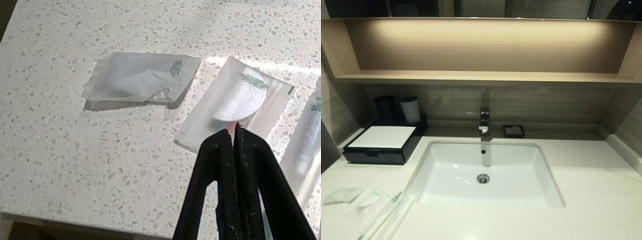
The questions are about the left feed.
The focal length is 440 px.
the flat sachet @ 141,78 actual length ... 3.7 inches
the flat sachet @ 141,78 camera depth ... 15.0 inches
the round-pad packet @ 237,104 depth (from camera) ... 14.7 inches
